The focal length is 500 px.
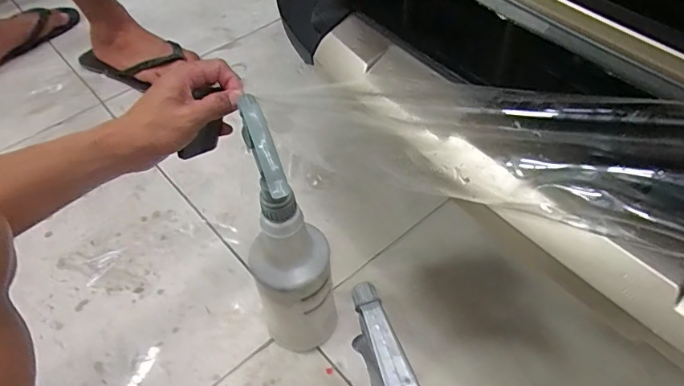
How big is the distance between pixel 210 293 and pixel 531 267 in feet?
1.438

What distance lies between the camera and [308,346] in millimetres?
589

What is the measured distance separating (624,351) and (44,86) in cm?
110.9

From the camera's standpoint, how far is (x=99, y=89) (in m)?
1.018

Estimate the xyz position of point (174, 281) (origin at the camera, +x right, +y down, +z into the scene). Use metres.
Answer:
(-0.232, 0.122, 0.690)

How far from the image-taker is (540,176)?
0.279 metres

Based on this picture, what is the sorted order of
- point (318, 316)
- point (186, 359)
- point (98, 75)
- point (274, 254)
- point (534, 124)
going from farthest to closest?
1. point (98, 75)
2. point (186, 359)
3. point (318, 316)
4. point (274, 254)
5. point (534, 124)

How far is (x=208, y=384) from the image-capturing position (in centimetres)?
58.7

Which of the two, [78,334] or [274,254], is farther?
[78,334]

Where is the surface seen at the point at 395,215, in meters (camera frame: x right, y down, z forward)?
(0.079, 0.033, 0.739)

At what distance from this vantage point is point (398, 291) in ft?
2.137

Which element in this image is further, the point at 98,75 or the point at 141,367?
the point at 98,75

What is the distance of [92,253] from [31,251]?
0.299ft

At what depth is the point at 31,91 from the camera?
3.284 feet

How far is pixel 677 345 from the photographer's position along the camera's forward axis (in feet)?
1.009

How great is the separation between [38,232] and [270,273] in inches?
18.39

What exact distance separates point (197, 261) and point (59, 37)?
0.802 metres

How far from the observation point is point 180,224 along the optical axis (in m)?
0.751

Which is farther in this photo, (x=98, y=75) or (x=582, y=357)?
(x=98, y=75)

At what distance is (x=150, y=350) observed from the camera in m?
0.620

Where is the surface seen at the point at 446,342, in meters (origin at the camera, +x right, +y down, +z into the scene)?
(0.129, 0.184, 0.614)

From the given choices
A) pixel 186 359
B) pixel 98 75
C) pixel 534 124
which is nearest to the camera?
pixel 534 124

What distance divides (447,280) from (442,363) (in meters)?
0.114
